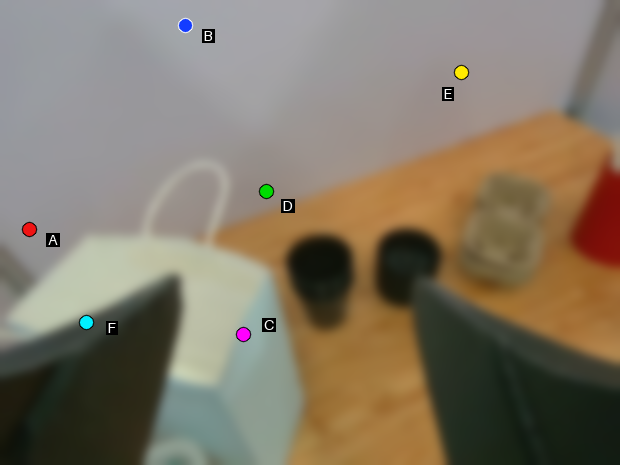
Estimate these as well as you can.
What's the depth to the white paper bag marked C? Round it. Looks like 0.33 m.
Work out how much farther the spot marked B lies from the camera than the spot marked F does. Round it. Around 0.47 m, I think.
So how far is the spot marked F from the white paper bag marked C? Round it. Roughly 0.24 m.
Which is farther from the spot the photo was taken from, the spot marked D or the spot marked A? The spot marked D is further away.
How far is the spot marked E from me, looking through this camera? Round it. Its depth is about 0.81 m.
